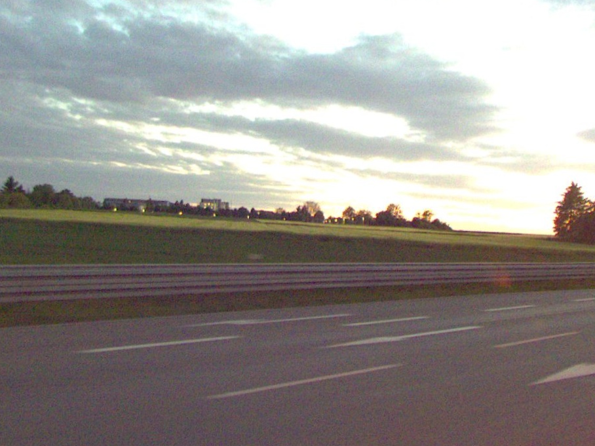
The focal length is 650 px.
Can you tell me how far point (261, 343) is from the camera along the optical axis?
34.6 ft

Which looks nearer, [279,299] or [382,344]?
[382,344]

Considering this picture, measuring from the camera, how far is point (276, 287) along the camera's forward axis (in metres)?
18.5

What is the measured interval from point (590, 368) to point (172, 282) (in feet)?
32.5

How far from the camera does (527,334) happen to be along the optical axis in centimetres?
1232

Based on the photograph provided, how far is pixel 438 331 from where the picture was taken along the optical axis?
12.6m

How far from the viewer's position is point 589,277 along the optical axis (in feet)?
117

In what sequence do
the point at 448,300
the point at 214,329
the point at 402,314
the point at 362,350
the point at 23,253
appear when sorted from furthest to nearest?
the point at 23,253, the point at 448,300, the point at 402,314, the point at 214,329, the point at 362,350

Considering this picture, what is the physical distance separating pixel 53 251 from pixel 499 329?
757 inches

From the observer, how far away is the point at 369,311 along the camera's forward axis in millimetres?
16537

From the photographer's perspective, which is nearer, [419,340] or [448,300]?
[419,340]

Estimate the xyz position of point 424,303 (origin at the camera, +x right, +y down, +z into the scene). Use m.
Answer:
(3.75, 2.31, 19.57)

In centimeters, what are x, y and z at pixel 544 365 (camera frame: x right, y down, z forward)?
(332, 185, 899)

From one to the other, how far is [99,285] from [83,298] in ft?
1.47

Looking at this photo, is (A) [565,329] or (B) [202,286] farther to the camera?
(B) [202,286]

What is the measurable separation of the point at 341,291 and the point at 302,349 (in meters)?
13.4

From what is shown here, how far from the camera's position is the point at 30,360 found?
27.4 ft

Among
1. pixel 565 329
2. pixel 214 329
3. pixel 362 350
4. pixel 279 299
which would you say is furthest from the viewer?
pixel 279 299

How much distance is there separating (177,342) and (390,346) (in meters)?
3.45

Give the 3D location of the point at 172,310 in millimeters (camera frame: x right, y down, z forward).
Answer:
(-3103, 2087, 15835)

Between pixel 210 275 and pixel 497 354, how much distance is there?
28.3 feet

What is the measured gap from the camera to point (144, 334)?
11.3 m

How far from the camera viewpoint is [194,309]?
1653 centimetres
